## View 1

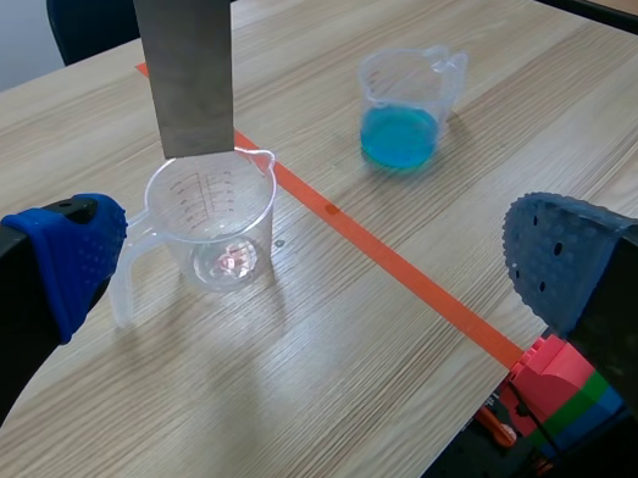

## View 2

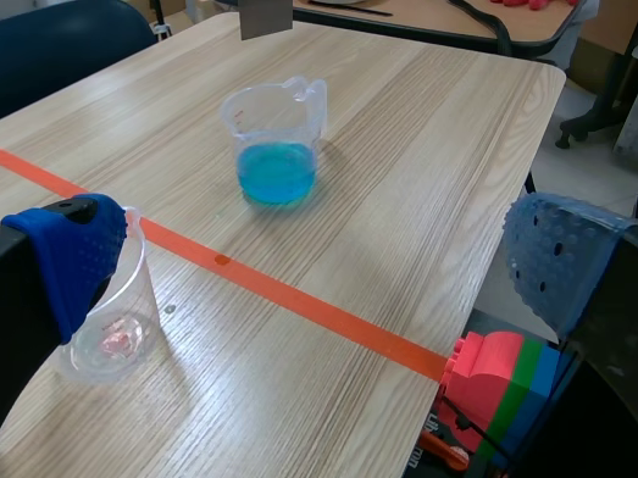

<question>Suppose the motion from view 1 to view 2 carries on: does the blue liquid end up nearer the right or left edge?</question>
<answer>left</answer>
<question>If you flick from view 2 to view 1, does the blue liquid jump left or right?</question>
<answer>right</answer>
